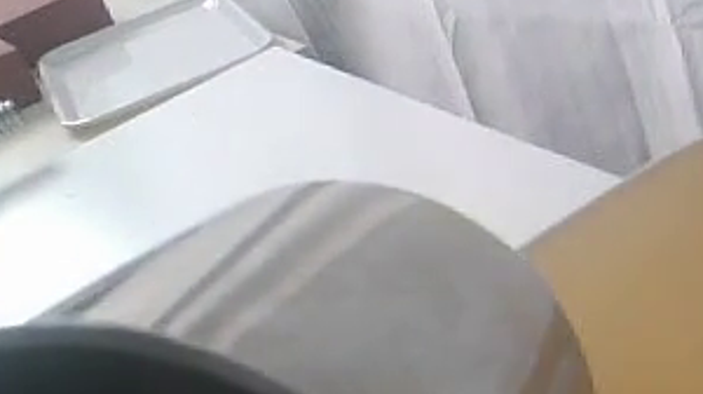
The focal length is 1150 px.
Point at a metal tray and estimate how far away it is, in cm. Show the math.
Location: (167, 59)
Opposite edges: (49, 103), (248, 13)
Span in the image = √((248 - 49)² + (103 - 13)²) = 218 px
True span ≈ 19.1 cm
Distance from the camera = focal length · true span / span in the image = 1150 · 19.1 / 218 = 100.8 cm
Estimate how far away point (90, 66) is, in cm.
107.1
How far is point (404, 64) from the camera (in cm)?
93.3
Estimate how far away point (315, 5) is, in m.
1.022
